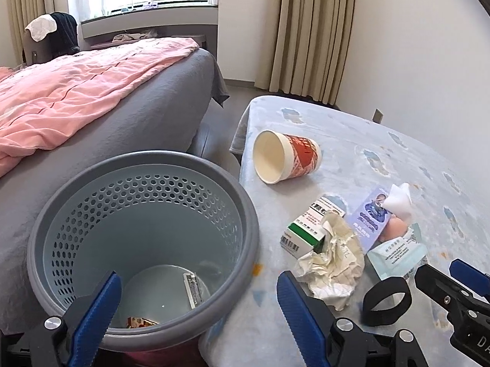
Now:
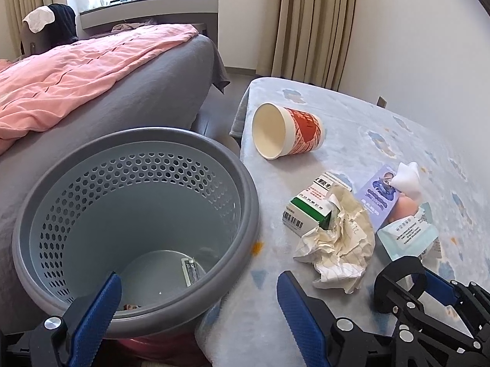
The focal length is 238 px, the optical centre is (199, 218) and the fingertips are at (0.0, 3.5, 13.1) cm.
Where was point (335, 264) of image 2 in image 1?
[327, 285]
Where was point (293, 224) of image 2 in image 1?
[290, 247]
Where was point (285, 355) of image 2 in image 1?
[284, 364]
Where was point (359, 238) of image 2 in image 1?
[350, 261]
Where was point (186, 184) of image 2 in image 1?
[190, 204]
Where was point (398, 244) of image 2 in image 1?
[387, 264]
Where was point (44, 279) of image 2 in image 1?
[58, 295]
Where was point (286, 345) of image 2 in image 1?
[285, 355]
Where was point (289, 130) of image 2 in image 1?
[287, 157]
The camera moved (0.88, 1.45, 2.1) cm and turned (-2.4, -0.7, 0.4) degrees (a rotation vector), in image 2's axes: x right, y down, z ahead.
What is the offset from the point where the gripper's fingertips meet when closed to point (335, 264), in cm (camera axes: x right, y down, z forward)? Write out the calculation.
Same point in image 1: (327, 285)
Lens distortion: too large to triangulate
Depth by eye ≈ 16.1 cm
Right of the camera ≈ 10.6 cm
Down from the camera ≈ 3.6 cm
Offset = (right, down, depth) − fingertips = (10.6, 3.6, 16.1) − (0.0, 3.5, 13.1) = (10.6, 0.1, 3.0) cm
Between the fingers? no
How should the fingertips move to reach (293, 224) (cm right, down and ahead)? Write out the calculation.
Same point in image 1: (290, 247)
Lens distortion: too large to triangulate
Depth by eye ≈ 21.3 cm
Right of the camera ≈ 8.9 cm
Down from the camera ≈ 0.6 cm
Offset = (right, down, depth) − fingertips = (8.9, 0.6, 21.3) − (0.0, 3.5, 13.1) = (8.9, -2.9, 8.2) cm
Between the fingers? no
